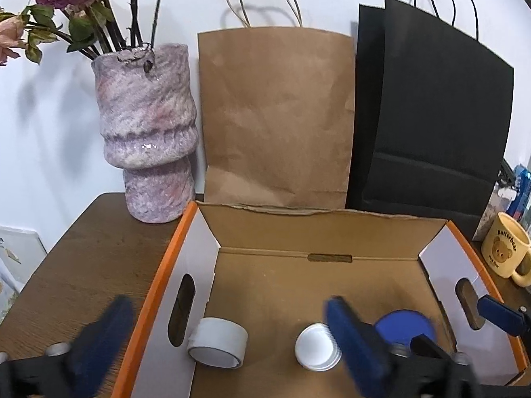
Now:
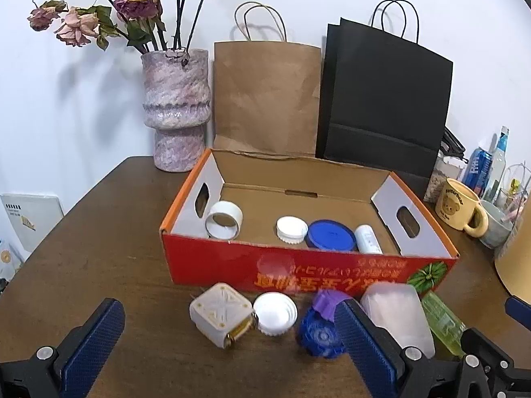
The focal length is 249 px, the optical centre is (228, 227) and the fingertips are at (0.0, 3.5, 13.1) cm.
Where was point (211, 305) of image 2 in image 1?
out of view
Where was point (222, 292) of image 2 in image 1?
out of view
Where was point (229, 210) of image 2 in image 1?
[221, 337]
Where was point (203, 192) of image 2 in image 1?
[183, 293]
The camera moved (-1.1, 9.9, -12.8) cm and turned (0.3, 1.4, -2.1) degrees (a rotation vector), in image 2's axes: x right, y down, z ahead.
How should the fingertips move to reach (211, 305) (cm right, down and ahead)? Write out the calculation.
Same point in image 1: out of view, so can't triangulate
Estimated depth ≈ 19.8 cm
Right of the camera ≈ -1.4 cm
Down from the camera ≈ 6.4 cm
From the fingertips = (right, down, depth) - fingertips = (-1.4, 6.4, 19.8) - (0.0, 3.5, 13.1) = (-1.4, 2.9, 6.7) cm
Would closing now pinch that exact spot? no
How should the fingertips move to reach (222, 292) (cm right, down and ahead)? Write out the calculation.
Same point in image 1: out of view, so can't triangulate
Estimated depth ≈ 20.8 cm
Right of the camera ≈ -0.5 cm
Down from the camera ≈ 5.6 cm
From the fingertips = (right, down, depth) - fingertips = (-0.5, 5.6, 20.8) - (0.0, 3.5, 13.1) = (-0.5, 2.1, 7.7) cm
Would closing now pinch that exact spot? no
